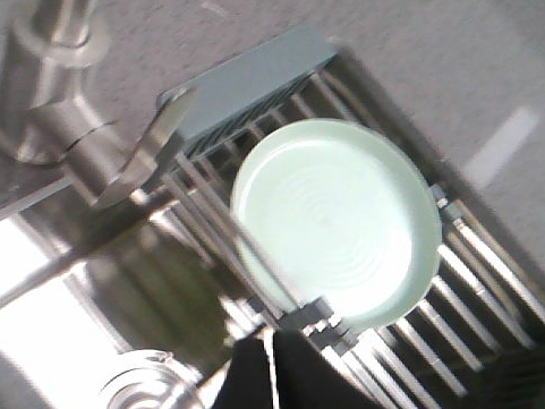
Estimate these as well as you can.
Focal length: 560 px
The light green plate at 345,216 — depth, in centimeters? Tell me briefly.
Along the camera's viewing axis, the light green plate at 345,216 is 47.2 centimetres out.
